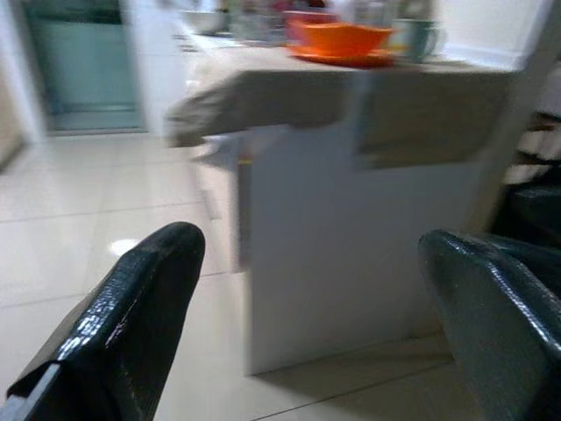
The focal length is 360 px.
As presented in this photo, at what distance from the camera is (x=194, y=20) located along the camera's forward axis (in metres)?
0.998

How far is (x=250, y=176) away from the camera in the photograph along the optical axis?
0.618 metres

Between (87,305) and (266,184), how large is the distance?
572mm

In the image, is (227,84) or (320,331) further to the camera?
(320,331)

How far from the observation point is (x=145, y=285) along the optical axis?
68 mm

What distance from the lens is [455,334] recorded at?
0.082m

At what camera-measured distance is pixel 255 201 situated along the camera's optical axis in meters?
0.645

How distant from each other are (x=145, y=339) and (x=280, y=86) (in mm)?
509

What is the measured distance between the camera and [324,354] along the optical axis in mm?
946

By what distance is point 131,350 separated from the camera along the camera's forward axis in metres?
0.062

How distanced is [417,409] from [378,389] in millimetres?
95

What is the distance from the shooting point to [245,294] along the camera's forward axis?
76.4 cm

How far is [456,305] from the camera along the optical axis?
0.271 feet

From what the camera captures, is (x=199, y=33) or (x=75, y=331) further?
(x=199, y=33)

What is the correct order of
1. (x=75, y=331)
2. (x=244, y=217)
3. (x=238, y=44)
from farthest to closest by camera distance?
1. (x=238, y=44)
2. (x=244, y=217)
3. (x=75, y=331)

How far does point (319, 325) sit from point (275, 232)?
12.50 inches

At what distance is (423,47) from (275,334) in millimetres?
681

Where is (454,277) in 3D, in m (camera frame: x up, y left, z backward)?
(-0.016, -0.039, -0.083)

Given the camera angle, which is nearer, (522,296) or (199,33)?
(522,296)

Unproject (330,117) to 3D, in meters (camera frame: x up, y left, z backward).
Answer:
(0.149, -0.074, -0.584)

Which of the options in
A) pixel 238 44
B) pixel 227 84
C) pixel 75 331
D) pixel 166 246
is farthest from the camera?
pixel 238 44

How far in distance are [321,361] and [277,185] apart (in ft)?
1.790

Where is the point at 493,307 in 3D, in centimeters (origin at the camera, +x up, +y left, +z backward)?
(-1.9, -4.1, -7.0)
